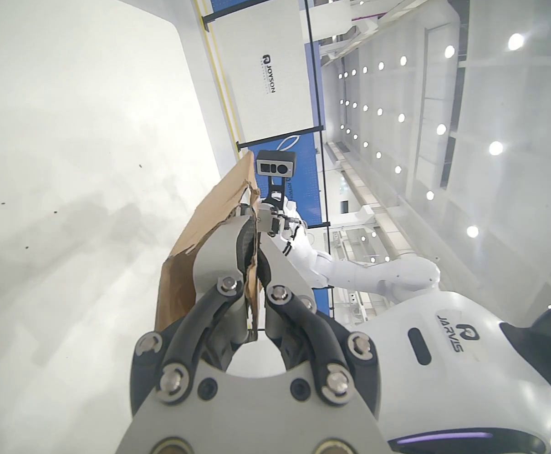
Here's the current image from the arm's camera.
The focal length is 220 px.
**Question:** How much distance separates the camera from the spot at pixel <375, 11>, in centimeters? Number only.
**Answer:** 483.8

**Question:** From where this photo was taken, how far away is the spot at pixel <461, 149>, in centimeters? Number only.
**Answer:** 444.9

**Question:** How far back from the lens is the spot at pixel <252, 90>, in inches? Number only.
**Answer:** 106.1

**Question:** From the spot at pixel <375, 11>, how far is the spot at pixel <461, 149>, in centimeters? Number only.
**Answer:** 361.2

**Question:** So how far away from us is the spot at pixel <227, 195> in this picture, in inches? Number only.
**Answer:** 5.3

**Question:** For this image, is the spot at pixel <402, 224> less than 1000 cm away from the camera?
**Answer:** yes

